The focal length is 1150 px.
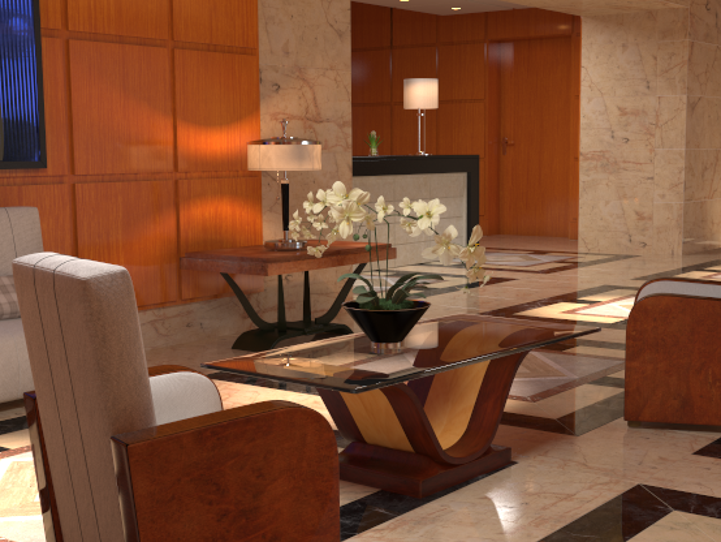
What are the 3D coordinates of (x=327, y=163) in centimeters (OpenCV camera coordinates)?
(-24, -78, 845)

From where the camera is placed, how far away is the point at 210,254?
6933 millimetres

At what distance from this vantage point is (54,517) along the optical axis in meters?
3.17

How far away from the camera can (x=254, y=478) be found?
2781mm

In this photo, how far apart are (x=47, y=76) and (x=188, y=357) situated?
1.79 meters

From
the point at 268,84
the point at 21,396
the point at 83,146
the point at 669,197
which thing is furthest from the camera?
the point at 669,197

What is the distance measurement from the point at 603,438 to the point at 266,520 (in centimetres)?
241

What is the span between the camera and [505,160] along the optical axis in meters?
16.2

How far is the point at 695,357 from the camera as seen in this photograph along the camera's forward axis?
16.0ft

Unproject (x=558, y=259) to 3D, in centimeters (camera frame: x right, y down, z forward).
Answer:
(218, -12, 1265)

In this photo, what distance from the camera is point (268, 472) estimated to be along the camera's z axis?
9.19 ft

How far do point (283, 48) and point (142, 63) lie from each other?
1336 millimetres

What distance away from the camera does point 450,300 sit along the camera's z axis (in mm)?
9359

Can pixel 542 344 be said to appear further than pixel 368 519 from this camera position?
Yes

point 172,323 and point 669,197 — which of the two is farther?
point 669,197

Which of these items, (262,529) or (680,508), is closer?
(262,529)

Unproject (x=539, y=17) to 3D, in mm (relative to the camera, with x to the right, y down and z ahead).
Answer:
(2367, -3342, 15329)

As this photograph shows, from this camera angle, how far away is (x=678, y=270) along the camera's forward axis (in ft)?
37.6

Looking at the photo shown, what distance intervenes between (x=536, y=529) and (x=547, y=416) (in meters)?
1.61

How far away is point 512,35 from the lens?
15.6 m

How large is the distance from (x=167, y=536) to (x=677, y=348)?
9.50 ft

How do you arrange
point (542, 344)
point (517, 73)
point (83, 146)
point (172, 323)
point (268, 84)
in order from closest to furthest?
point (542, 344)
point (83, 146)
point (172, 323)
point (268, 84)
point (517, 73)

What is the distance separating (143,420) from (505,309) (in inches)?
248
